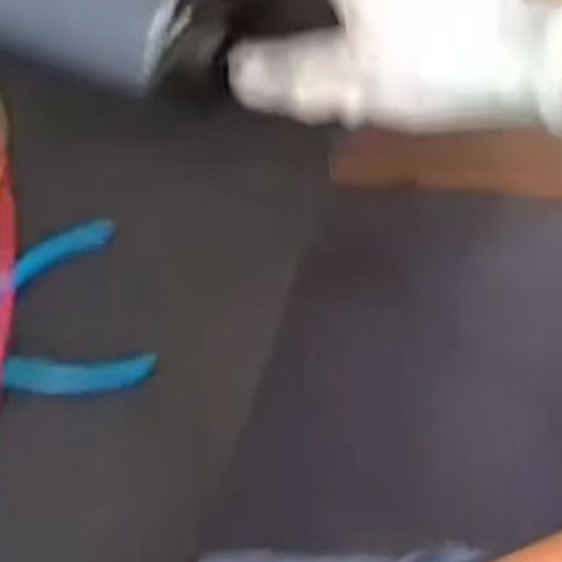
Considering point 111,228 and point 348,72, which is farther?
point 111,228

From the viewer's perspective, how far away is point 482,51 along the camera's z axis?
0.42 meters

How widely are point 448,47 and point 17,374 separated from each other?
0.899 ft

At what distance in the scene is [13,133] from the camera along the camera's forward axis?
0.58 meters

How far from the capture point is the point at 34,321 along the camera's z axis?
57.5cm

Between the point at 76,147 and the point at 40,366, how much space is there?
0.11 m

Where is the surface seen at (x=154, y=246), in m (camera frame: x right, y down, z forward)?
(-0.063, -0.017, 0.573)

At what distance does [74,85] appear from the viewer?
586 millimetres

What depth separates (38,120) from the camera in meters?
0.58

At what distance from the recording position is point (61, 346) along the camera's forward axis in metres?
0.57

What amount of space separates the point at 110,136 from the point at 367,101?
0.622ft

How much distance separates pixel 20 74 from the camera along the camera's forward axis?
23.03 inches

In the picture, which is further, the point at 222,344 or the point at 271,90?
the point at 222,344

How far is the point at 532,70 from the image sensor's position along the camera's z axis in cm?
41.3

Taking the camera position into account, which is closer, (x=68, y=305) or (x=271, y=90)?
(x=271, y=90)

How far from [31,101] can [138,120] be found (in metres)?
0.05

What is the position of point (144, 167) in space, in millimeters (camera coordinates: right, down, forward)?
(-69, -57, 583)

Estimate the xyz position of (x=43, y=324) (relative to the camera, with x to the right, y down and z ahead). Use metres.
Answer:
(-0.120, 0.023, 0.575)

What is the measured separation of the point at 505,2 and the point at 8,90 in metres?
0.27

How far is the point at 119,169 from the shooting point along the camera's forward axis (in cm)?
58.3

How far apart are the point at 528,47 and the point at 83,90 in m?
0.26
